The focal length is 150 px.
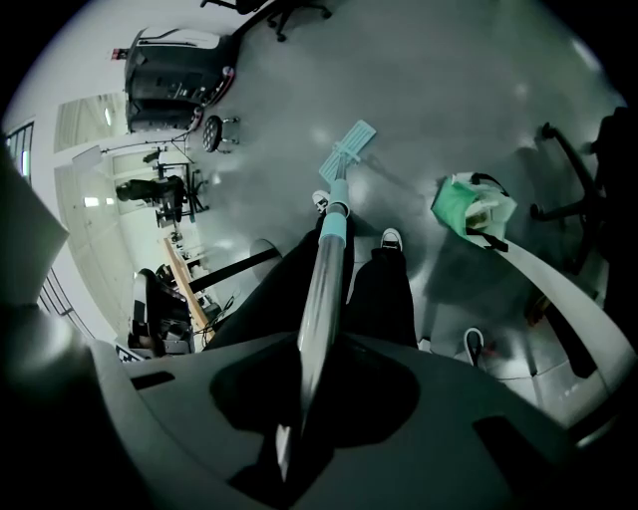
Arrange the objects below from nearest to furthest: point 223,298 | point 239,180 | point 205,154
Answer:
point 239,180
point 205,154
point 223,298

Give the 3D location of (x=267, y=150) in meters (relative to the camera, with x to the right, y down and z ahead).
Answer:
(-0.377, -0.777, 0.947)

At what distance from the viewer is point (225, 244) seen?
1.850 meters

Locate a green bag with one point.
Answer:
(475, 205)

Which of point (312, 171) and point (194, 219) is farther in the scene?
point (194, 219)

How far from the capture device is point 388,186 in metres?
0.648

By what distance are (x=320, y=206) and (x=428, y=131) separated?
66.4 centimetres

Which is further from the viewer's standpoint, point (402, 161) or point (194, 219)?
point (194, 219)

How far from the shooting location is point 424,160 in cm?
51.8

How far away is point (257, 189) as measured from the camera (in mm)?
1136

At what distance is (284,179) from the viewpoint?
95.7cm

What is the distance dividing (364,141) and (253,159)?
0.900 metres

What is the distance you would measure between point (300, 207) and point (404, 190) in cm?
62.9

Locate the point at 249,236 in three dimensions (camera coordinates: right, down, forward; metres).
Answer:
(-0.694, -0.197, 1.429)

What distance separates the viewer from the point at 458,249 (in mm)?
548

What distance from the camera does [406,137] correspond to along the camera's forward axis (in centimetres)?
51.8

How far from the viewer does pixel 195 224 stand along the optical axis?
7.990ft

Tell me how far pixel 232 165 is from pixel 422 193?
1575mm
